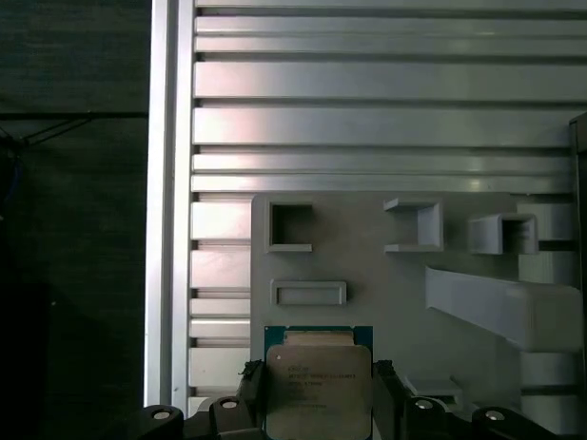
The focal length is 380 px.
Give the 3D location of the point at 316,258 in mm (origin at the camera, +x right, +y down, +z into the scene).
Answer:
(18, 31, 304)

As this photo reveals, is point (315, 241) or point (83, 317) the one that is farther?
point (83, 317)

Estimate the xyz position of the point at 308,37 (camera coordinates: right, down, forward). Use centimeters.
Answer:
(1.3, -15.6, 32.3)

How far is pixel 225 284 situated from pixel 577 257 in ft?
0.941

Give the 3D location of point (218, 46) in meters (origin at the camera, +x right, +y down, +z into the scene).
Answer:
(-0.064, -0.148, 0.323)

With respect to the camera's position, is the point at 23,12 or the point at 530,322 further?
the point at 23,12

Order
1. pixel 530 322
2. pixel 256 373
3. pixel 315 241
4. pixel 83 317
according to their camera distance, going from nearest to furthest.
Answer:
pixel 256 373, pixel 530 322, pixel 315 241, pixel 83 317

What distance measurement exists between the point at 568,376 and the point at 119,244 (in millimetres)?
1136

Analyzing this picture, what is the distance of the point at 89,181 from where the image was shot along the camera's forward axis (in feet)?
3.826

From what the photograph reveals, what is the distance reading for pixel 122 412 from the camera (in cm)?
111.2

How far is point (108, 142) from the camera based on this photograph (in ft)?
3.864

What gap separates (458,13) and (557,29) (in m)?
0.086

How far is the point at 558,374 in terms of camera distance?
0.304 metres

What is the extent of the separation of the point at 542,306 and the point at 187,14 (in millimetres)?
333

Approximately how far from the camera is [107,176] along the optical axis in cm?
116.8

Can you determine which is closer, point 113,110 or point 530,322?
point 530,322

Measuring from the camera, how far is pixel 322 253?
0.304 meters

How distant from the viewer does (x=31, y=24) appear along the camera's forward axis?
1.214m

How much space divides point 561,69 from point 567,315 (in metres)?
0.256

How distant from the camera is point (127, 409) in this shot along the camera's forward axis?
3.651 ft

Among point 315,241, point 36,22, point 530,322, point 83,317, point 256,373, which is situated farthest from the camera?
point 36,22

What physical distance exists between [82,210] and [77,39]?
0.553 meters

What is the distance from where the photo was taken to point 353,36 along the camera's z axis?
32.3 cm
